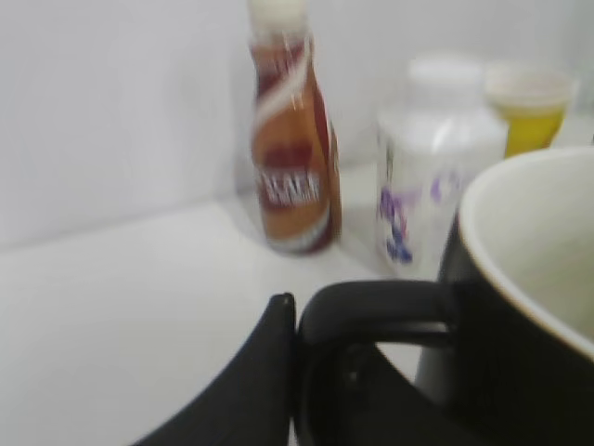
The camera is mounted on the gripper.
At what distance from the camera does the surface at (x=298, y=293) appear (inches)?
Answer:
11.1 inches
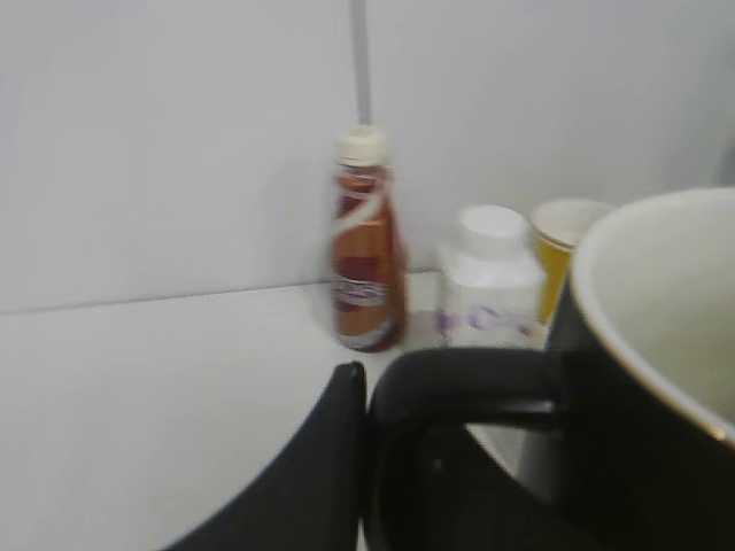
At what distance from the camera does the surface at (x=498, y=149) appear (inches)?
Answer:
18.4 inches
